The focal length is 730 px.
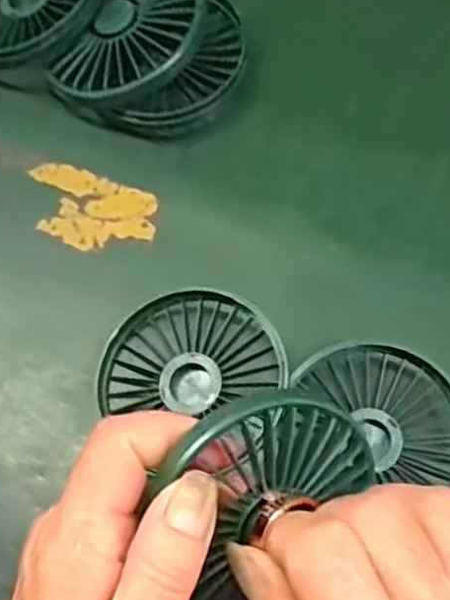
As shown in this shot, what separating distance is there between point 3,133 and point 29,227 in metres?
0.057

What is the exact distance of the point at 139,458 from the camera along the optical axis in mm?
214

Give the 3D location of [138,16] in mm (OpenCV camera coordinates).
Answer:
(-43, -136, 389)

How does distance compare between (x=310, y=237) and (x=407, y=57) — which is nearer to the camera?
(x=310, y=237)

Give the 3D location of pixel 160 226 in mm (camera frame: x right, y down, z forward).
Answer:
(-33, -35, 377)

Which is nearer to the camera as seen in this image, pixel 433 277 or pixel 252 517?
pixel 252 517

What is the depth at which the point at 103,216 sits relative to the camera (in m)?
0.378

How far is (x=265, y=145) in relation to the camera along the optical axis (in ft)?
1.301

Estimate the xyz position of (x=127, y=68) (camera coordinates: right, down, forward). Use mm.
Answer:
(-48, -109, 379)

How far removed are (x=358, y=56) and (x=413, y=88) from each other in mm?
34

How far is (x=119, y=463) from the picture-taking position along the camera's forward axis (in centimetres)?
20.9

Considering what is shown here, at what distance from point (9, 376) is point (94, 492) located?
0.515 ft

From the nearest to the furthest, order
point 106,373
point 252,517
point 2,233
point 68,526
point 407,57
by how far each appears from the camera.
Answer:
point 68,526 < point 252,517 < point 106,373 < point 2,233 < point 407,57

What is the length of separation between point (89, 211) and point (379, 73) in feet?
0.553

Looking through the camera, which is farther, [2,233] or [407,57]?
[407,57]

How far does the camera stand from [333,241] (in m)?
0.378

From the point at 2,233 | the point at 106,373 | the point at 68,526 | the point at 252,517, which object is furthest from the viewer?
the point at 2,233

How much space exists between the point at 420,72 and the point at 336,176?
0.243ft

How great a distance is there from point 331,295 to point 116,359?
4.25 inches

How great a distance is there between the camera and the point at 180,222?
37.6 centimetres

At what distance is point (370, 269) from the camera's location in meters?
0.371

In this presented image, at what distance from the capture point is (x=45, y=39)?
391 mm

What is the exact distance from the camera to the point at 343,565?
0.620ft
